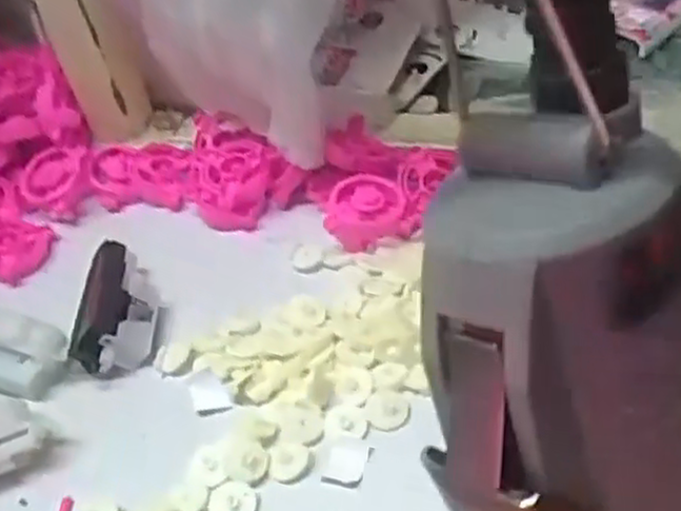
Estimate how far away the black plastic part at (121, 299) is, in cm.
50.1
